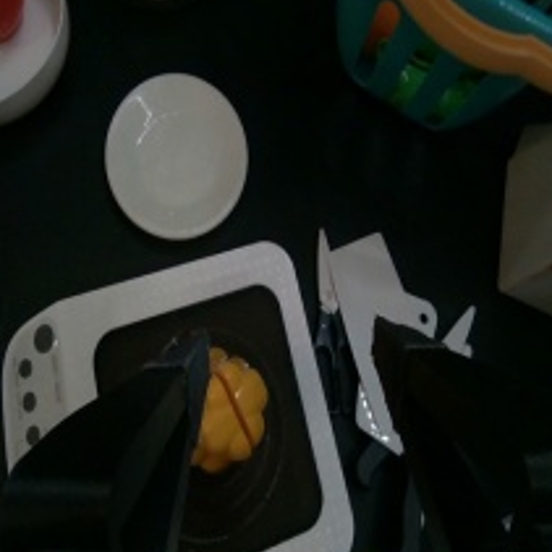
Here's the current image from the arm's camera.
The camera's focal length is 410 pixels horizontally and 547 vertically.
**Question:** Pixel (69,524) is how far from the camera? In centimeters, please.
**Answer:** 5.8 centimeters

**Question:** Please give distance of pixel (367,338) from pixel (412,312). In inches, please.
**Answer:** 1.7 inches

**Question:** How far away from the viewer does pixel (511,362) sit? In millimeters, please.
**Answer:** 323 millimeters

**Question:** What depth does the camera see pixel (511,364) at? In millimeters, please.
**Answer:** 323 millimeters

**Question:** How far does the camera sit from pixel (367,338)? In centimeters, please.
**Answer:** 29.2 centimeters

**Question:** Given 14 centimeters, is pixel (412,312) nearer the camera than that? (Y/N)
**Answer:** N

